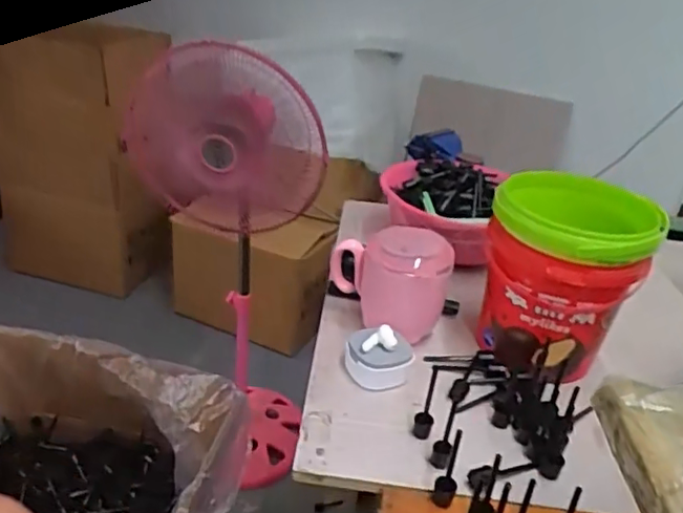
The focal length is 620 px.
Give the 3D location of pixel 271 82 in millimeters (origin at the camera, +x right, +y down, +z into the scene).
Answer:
(-107, -265, 934)

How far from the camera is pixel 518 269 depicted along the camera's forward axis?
50.1cm

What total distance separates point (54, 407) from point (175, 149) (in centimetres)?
47.0

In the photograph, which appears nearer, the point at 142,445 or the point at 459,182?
the point at 459,182

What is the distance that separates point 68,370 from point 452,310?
2.146 ft

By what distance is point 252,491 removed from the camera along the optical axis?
1272 mm

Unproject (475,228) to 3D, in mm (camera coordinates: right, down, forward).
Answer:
(143, -30, 654)

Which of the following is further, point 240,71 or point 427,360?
point 240,71

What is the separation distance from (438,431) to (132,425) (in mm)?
658

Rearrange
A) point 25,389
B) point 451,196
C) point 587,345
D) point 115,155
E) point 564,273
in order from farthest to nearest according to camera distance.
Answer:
point 115,155
point 25,389
point 451,196
point 587,345
point 564,273

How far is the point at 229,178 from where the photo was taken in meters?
0.991

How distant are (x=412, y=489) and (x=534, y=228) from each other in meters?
0.219

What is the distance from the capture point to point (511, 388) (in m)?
0.528

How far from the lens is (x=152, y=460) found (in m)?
0.977

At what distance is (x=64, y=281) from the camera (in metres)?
1.927

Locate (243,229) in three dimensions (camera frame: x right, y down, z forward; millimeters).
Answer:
(-171, -48, 1082)

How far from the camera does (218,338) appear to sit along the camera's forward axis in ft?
5.773

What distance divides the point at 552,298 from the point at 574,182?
124mm

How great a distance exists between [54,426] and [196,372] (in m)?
0.295

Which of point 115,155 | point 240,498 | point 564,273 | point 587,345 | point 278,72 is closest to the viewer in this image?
point 564,273

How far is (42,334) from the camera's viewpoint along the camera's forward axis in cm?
95.2

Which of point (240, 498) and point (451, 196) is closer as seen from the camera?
point (451, 196)

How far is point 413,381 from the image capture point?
53.7cm
